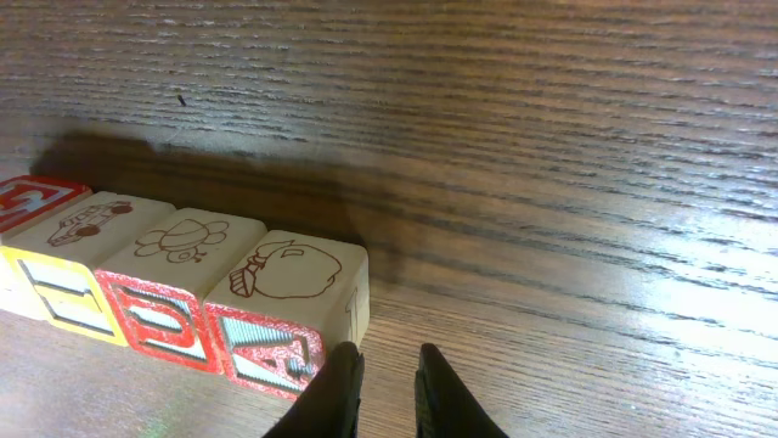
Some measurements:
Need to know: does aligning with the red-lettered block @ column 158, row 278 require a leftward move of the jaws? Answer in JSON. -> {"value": true}
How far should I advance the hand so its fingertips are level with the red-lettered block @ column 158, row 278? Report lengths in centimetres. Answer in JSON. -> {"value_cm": 0.7}
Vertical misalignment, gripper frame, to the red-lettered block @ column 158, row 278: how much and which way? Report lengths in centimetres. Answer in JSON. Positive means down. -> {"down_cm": -1.9}
